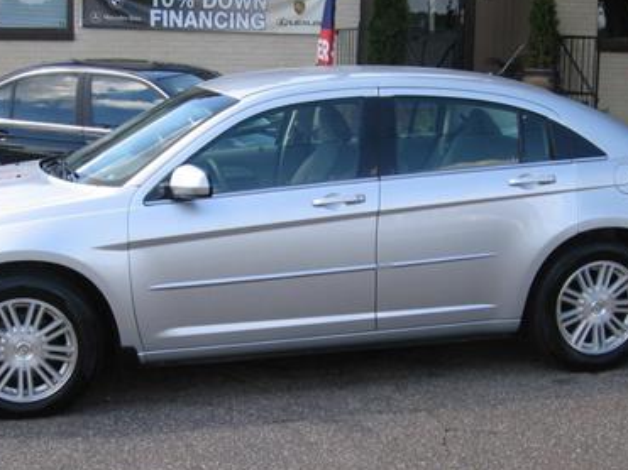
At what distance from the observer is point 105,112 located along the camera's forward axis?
1030 centimetres

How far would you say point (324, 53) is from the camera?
12.5 metres

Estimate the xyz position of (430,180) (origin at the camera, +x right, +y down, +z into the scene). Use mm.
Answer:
(598, -281, 6032)

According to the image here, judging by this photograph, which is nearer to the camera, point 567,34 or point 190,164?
point 190,164

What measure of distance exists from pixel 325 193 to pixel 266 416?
3.77ft

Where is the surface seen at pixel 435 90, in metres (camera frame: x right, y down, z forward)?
(0.64, -0.76, 6.21)

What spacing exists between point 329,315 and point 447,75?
1.51m

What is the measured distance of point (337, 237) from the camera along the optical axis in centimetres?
584

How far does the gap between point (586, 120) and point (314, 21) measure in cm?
910

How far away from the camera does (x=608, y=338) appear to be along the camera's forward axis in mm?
6290

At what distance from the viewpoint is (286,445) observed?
5.21m

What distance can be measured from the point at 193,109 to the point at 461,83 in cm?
144

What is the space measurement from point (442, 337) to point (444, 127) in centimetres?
110

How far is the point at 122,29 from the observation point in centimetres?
1474

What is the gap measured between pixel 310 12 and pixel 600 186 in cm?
936

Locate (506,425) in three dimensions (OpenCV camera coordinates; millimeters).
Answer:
(900, 889, 5458)

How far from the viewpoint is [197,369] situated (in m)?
6.42

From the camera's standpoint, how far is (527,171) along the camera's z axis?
6.19 m

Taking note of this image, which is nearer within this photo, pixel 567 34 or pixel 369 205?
pixel 369 205

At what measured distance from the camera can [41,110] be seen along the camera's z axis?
10.4 metres

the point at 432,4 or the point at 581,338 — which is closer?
the point at 581,338
